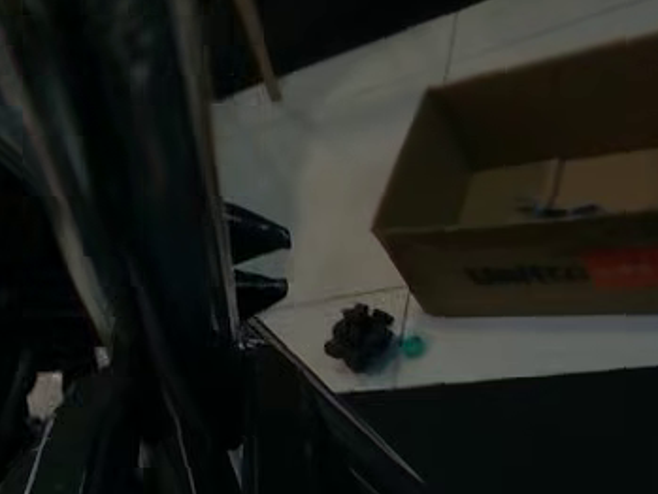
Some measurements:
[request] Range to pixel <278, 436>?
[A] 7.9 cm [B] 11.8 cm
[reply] A
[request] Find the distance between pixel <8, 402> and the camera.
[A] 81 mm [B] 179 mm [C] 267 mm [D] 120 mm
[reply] B
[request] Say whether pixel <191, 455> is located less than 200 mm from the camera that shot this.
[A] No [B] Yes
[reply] B
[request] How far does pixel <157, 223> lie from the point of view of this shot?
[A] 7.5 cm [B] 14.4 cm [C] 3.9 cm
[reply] A
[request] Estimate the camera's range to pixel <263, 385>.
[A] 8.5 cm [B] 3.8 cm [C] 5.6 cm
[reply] A
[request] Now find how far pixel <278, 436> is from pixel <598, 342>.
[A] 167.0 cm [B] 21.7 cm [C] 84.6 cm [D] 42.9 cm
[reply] C
